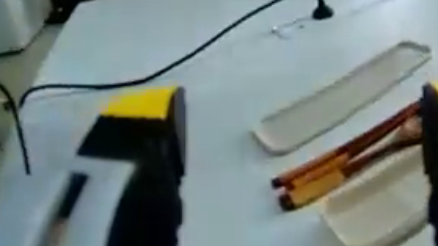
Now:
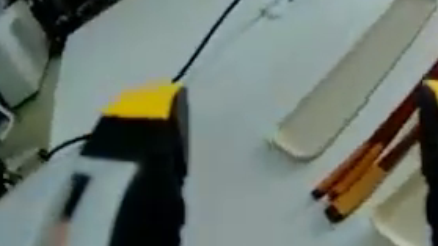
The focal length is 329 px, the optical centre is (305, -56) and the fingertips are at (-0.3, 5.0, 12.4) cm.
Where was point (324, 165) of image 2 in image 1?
[290, 162]
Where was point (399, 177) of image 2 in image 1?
[357, 182]
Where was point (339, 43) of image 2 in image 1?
[334, 69]
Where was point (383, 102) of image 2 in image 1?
[360, 122]
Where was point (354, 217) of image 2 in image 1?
[307, 208]
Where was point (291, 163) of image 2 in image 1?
[261, 154]
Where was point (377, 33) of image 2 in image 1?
[370, 69]
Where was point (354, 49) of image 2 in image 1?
[347, 76]
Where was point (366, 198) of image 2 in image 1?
[323, 195]
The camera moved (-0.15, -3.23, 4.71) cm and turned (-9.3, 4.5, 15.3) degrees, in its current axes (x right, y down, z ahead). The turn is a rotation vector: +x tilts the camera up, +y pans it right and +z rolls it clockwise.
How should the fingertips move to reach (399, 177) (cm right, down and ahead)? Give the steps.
Match in image 1: (357, 182)
Lens distortion: too large to triangulate
Estimated depth ≈ 19.1 cm
Right of the camera ≈ 6.9 cm
Down from the camera ≈ 17.3 cm
From the fingertips = (right, down, depth) - fingertips = (6.9, 17.3, 19.1) - (-0.3, 5.0, 12.4) = (7.2, 12.3, 6.7) cm
Between the fingers? no
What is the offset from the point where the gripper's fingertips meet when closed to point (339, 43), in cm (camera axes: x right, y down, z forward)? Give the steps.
Match in image 1: (334, 69)
Lens distortion: too large to triangulate
Estimated depth ≈ 36.7 cm
Right of the camera ≈ 3.9 cm
Down from the camera ≈ 11.4 cm
From the fingertips = (right, down, depth) - fingertips = (3.9, 11.4, 36.7) - (-0.3, 5.0, 12.4) = (4.2, 6.4, 24.3) cm
Between the fingers? no
